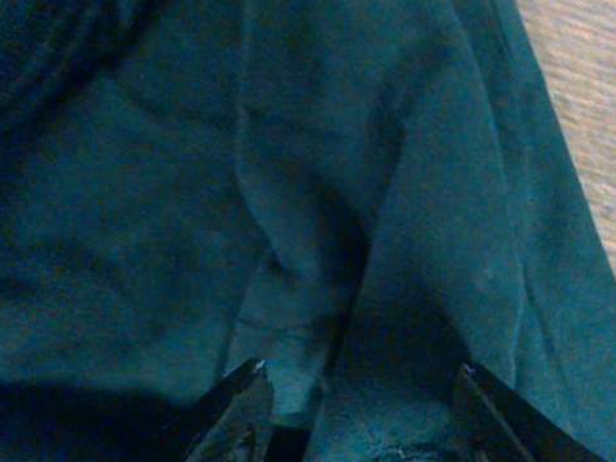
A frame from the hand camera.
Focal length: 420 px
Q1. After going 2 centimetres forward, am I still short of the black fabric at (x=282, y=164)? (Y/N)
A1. Y

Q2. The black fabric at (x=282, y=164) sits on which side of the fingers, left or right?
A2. Should be left.

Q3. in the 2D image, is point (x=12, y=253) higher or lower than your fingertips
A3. Point (x=12, y=253) is higher in the 2D image.

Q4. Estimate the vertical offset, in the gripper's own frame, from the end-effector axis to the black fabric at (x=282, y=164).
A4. Move the gripper 4.1 centimetres up.

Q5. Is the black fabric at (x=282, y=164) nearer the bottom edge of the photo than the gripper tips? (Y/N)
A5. N.

